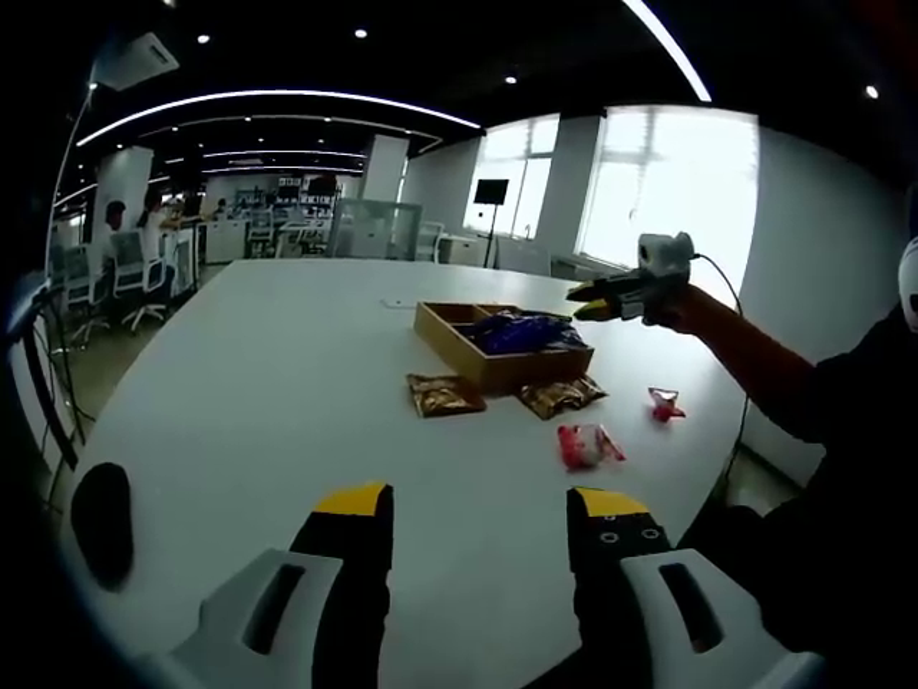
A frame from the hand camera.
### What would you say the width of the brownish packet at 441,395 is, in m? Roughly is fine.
0.07 m

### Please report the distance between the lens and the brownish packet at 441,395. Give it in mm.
305 mm

